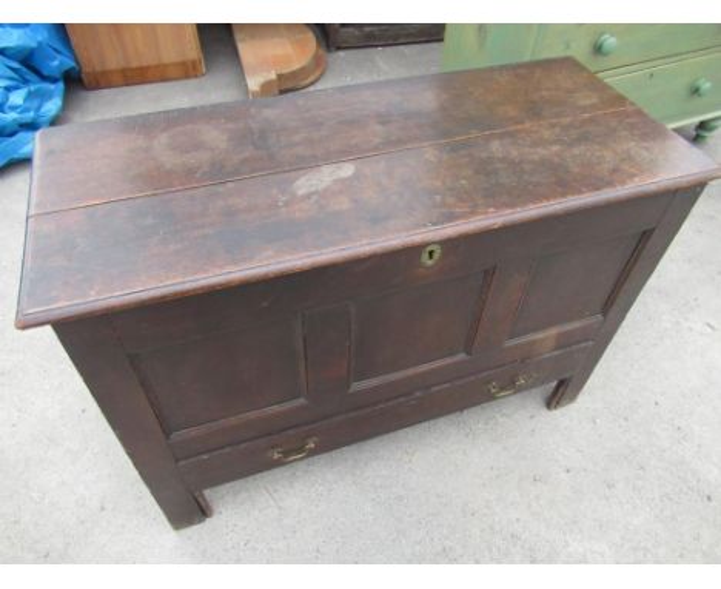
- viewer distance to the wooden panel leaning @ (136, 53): 8.8 ft
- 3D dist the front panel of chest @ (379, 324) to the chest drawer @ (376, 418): 0.9 ft
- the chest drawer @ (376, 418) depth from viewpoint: 4.6 ft
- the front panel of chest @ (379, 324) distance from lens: 4.0 ft
